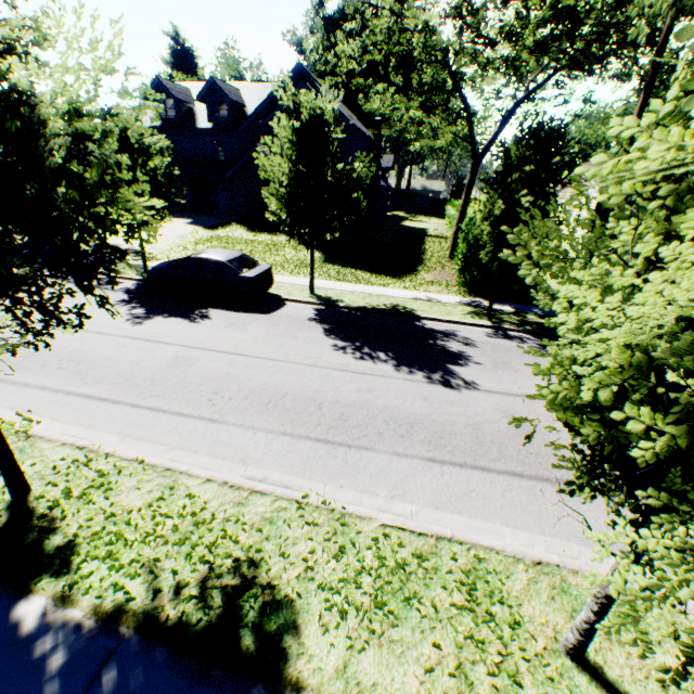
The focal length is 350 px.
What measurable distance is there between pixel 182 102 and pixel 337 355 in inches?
1259

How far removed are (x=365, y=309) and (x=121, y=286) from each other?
32.7ft

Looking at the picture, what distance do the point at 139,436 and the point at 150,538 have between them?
2.36m

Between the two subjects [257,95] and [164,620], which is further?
[257,95]

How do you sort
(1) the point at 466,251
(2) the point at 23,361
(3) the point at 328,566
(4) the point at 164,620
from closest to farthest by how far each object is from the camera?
(4) the point at 164,620, (3) the point at 328,566, (2) the point at 23,361, (1) the point at 466,251

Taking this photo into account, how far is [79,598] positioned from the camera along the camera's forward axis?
370 centimetres

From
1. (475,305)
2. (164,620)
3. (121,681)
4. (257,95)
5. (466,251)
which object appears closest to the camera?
(121,681)

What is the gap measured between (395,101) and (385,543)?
1783 cm

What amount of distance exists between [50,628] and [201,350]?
654 cm

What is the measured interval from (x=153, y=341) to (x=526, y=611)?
391 inches

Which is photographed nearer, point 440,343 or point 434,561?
point 434,561

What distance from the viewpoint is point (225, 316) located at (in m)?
11.8

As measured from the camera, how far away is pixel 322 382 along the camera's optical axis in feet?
27.0

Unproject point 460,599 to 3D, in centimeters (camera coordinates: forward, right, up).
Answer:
(392, 128, -285)

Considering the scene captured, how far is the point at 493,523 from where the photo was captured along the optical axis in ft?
16.4

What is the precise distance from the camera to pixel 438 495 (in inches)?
212

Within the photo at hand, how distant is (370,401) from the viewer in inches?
299

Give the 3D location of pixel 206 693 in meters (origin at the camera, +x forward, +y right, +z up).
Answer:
(3.08, -1.25, -3.08)

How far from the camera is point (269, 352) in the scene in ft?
31.0

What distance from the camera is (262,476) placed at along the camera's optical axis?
552cm

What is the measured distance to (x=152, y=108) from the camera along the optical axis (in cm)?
370

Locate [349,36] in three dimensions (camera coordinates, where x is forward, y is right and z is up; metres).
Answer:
(54.88, 0.43, 49.13)

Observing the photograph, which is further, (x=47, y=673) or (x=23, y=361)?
(x=23, y=361)
